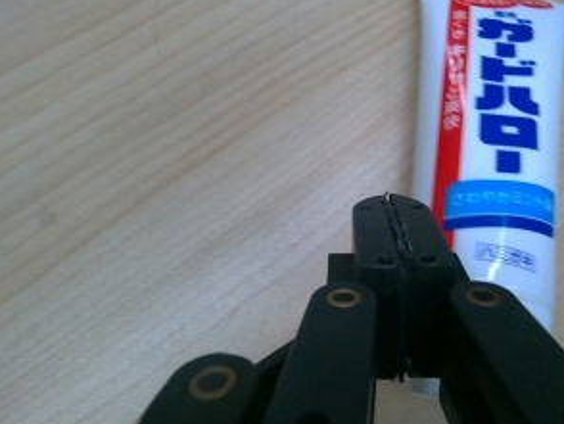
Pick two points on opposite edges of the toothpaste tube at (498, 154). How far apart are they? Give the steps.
True size ≈ 4.0 cm
Opposite edges: (417, 149), (557, 158)
Size in the image = √((557 − 417)² + (158 − 149)²) = 140 px
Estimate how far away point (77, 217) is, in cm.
13.7
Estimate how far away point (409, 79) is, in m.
0.16
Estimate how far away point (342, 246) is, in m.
0.14
